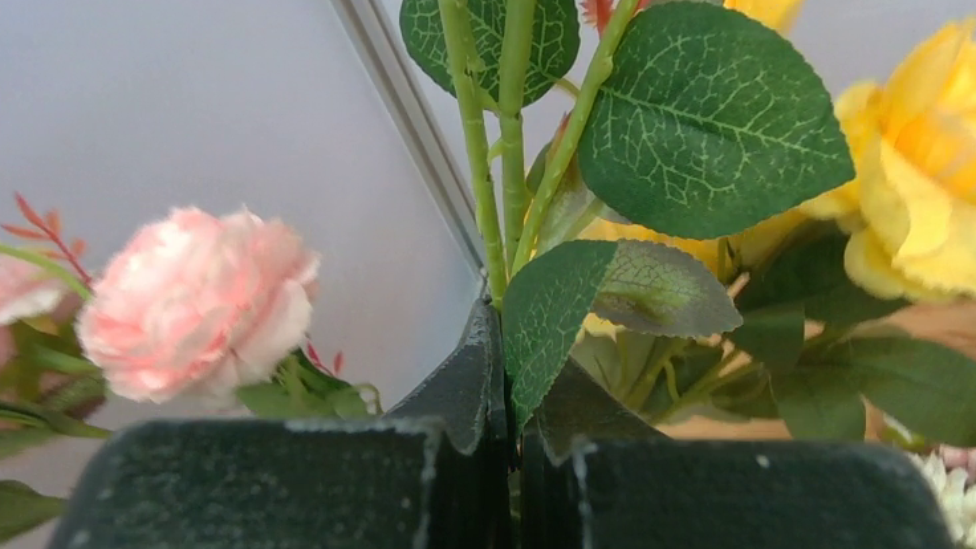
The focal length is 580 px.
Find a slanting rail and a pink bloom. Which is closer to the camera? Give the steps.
Slanting rail: pixel (386, 81), depth ~ 55.8 cm
Pink bloom: pixel (200, 300), depth ~ 17.9 cm
Depths: 17.9 < 55.8
Closer to the camera: pink bloom
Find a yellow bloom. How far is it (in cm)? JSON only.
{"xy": [956, 147], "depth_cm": 12.2}
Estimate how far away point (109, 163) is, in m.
0.311
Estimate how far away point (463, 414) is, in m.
0.079
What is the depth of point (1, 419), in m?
0.188
